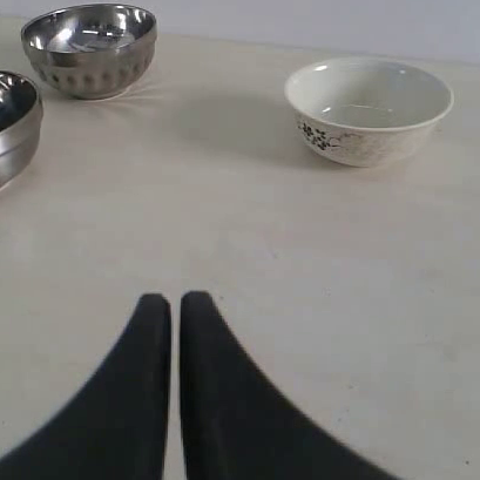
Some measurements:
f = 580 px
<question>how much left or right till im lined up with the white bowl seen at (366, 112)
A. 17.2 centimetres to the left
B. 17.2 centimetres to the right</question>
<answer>B. 17.2 centimetres to the right</answer>
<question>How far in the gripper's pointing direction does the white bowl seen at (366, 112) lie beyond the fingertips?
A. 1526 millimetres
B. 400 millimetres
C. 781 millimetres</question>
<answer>B. 400 millimetres</answer>
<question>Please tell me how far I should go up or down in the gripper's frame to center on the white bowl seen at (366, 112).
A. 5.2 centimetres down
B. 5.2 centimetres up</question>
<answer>A. 5.2 centimetres down</answer>
